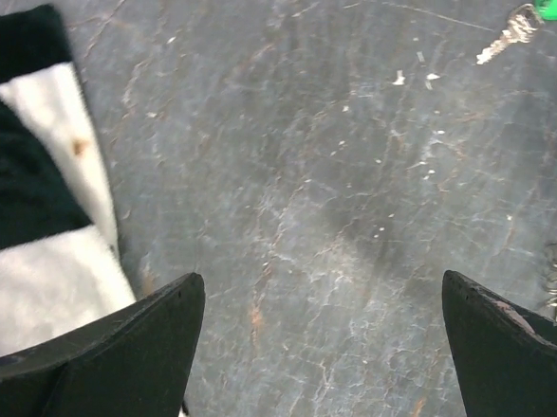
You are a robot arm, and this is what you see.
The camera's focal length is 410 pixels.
Prompt: How far does the hand need to go straight ahead to be even with the silver key (inches)?
Response: 9.0

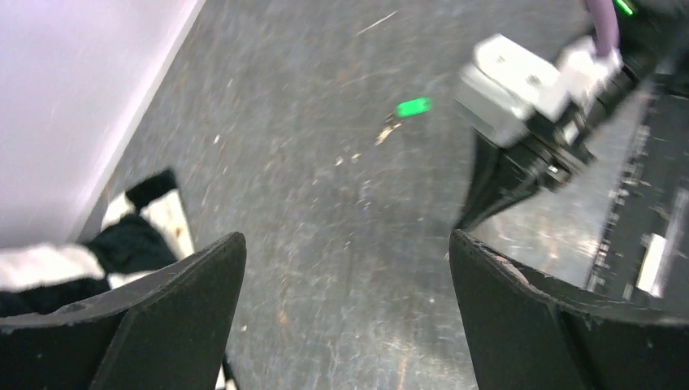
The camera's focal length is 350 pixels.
Prompt: How far does the hand need to go straight ahead to be even with the green-tagged key (inches)?
Response: 13.4

